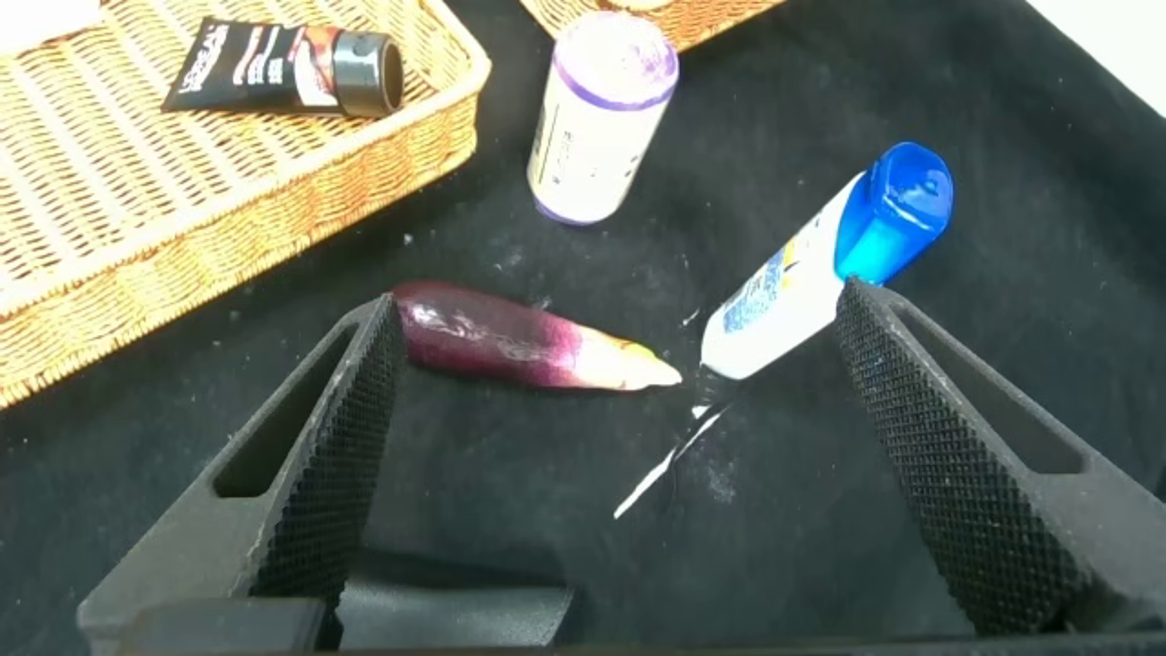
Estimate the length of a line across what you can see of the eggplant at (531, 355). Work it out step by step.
Actual span ≈ 3.8 cm
Edges: (525, 381), (542, 312)
Span in the image = √((542 − 525)² + (381 − 312)²) = 71 px
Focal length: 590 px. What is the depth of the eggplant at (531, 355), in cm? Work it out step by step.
Distance = focal length × actual span / span in the image = 590 × 3.8 / 71 = 31.6 cm
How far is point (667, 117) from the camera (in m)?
0.442
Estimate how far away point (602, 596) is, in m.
0.296
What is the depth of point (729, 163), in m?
0.438
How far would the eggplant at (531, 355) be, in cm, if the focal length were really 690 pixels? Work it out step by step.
Distance = focal length × actual span / span in the image = 690 × 3.8 / 71 = 36.9 cm
